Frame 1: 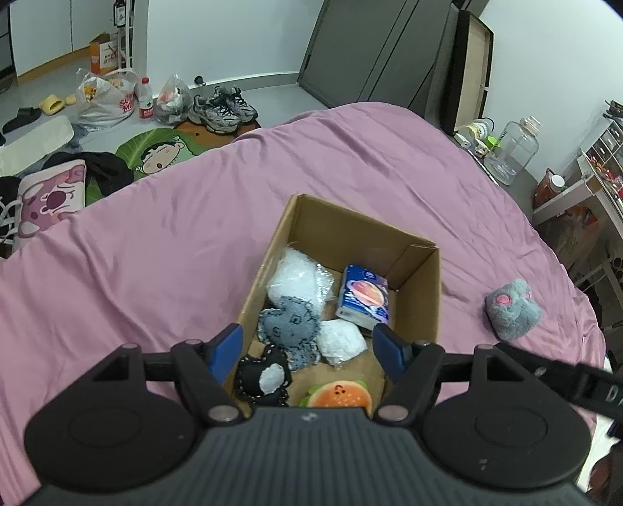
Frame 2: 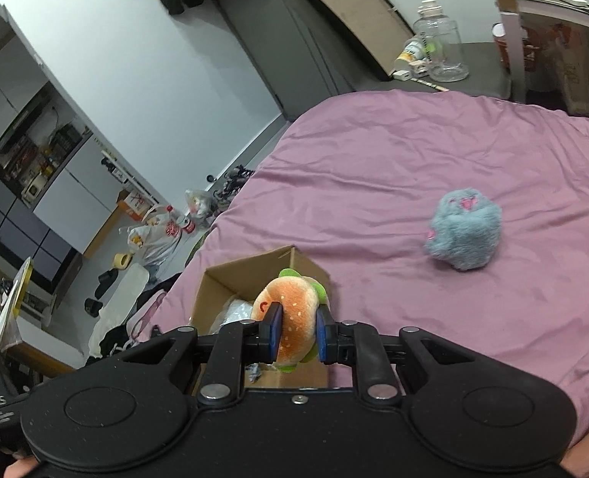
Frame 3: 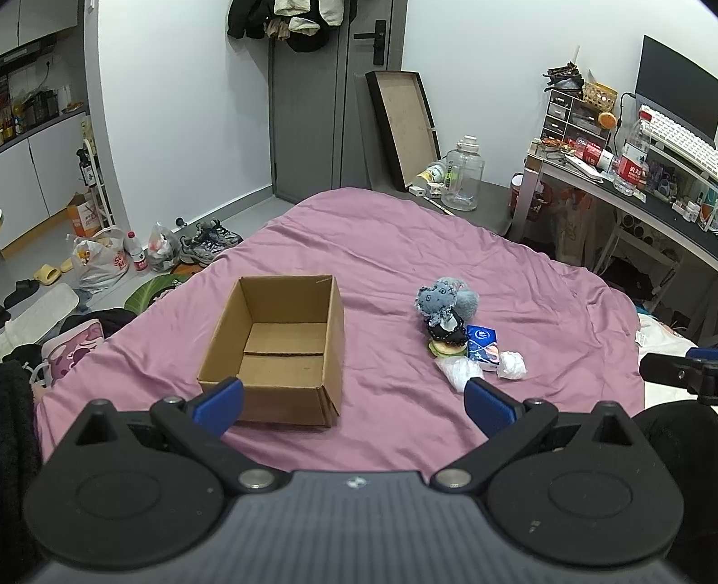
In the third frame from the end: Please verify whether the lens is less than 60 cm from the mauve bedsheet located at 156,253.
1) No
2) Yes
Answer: 2
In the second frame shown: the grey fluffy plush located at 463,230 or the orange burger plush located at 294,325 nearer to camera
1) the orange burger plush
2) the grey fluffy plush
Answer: 1
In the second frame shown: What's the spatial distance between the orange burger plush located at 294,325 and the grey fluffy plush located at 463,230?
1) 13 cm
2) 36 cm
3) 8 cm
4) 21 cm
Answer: 4
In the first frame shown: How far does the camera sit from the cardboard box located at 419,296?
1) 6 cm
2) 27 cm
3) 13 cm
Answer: 2
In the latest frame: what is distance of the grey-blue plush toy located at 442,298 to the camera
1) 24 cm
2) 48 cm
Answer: 2
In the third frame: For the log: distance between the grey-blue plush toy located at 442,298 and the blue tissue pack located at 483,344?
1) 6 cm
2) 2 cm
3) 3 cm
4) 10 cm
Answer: 4
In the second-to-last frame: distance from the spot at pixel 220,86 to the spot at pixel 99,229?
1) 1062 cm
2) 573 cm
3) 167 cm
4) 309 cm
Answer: 3
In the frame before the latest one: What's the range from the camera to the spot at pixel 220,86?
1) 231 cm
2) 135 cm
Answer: 2
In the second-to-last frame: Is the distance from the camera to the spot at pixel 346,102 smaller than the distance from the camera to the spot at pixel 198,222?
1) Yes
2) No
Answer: 1
